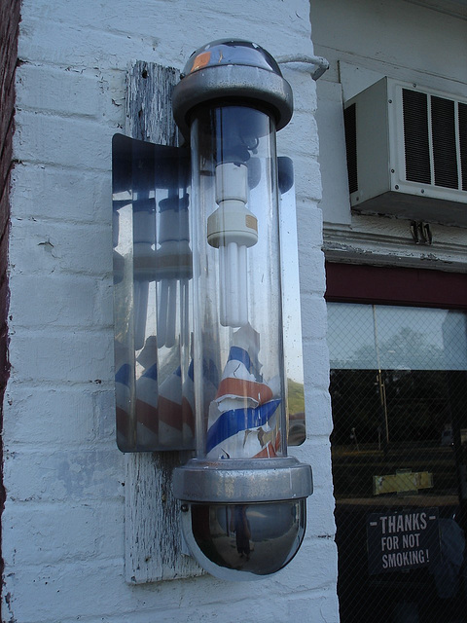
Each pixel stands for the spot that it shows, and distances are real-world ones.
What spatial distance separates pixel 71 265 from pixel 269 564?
611mm

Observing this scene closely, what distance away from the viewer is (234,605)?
3.51ft

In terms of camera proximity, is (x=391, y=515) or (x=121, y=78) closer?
(x=121, y=78)

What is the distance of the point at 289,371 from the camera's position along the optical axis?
1.12 meters

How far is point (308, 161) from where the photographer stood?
1.33 m

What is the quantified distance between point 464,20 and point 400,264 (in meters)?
1.03

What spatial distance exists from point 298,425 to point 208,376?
0.28 m

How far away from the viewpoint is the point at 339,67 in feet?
6.75

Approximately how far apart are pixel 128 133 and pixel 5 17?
1.69 ft

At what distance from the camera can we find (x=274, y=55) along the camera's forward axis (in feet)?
4.36

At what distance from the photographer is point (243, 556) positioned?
0.81m

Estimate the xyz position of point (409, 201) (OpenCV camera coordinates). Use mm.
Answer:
(560, -352, 1893)

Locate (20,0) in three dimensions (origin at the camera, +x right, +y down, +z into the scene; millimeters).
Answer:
(-411, -601, 1149)

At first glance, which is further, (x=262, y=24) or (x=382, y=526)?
(x=382, y=526)

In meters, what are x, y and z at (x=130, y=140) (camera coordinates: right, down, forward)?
(-0.18, -0.30, 1.06)

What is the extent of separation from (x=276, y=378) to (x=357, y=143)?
4.20 feet

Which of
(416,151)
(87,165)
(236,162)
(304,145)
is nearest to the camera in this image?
(236,162)

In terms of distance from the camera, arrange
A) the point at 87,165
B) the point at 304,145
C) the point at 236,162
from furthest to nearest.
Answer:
the point at 304,145 → the point at 87,165 → the point at 236,162

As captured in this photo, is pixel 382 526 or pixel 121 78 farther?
pixel 382 526

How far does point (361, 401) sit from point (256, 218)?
4.20 ft

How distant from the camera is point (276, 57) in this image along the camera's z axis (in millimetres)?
1302

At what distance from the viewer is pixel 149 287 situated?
1.03m

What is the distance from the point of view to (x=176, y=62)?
4.06 ft
